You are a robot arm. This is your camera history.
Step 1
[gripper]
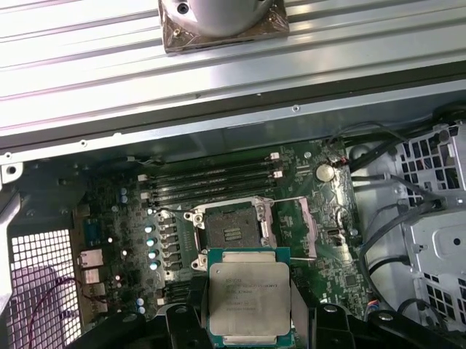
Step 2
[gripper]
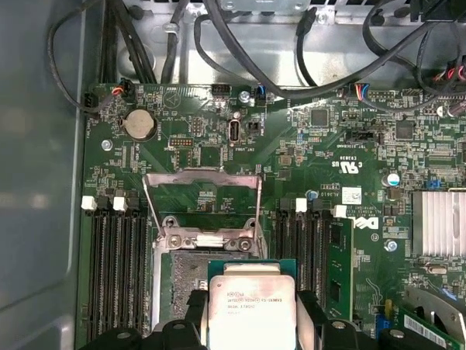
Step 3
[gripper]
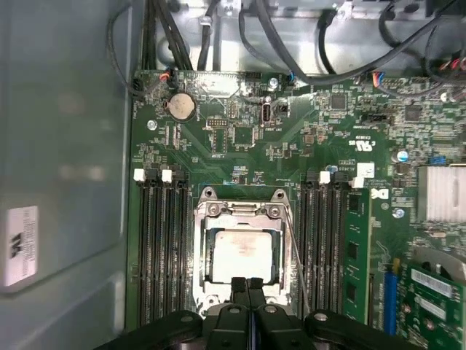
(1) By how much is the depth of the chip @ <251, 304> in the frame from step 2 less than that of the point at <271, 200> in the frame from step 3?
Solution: 0.075 meters.
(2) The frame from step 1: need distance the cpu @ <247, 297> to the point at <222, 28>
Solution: 0.306 meters.
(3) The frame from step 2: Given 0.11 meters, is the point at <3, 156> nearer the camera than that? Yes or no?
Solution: No.
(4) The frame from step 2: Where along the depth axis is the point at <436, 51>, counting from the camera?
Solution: 0.216 meters.
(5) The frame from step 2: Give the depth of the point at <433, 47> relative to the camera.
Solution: 0.215 meters.
